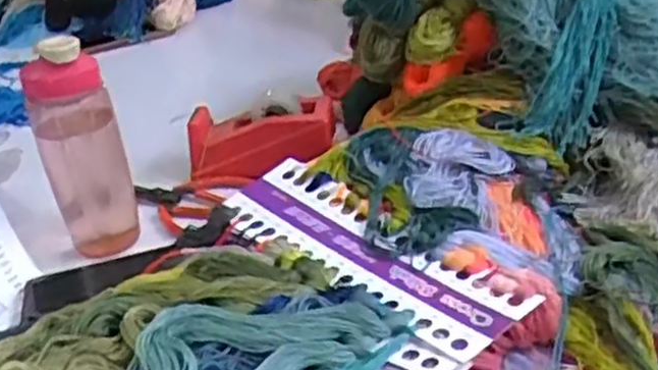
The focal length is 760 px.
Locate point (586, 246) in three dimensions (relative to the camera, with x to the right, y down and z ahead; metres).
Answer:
(0.190, 0.045, 0.573)

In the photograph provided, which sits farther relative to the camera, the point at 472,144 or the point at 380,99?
the point at 380,99

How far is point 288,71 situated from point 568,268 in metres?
0.676

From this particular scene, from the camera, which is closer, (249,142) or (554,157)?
(554,157)

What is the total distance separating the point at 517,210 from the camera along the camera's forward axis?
0.584 metres

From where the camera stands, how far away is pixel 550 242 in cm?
57.0

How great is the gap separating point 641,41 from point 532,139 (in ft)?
0.425

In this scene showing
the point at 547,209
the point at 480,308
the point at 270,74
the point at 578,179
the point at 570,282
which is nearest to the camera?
the point at 480,308

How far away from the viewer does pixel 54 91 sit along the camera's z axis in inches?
24.46

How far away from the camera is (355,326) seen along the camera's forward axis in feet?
1.519

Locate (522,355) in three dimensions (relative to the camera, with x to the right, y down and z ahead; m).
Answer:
(0.126, 0.111, 0.508)

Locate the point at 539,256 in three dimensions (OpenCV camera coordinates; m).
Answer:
(0.150, 0.051, 0.553)

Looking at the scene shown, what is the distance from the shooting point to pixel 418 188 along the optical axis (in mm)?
573

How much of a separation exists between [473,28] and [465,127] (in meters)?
0.135

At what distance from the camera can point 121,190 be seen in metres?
0.697

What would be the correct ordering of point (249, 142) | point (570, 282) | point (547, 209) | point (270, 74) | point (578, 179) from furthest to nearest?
point (270, 74) > point (249, 142) > point (578, 179) > point (547, 209) > point (570, 282)

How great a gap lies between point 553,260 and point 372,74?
30.7 cm

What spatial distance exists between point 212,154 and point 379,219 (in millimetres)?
256

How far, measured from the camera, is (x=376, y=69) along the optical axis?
2.528 feet

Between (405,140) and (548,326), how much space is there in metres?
0.198

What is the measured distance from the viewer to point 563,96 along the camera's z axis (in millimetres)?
668

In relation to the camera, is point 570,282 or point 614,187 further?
point 614,187

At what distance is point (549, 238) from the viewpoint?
22.53 inches
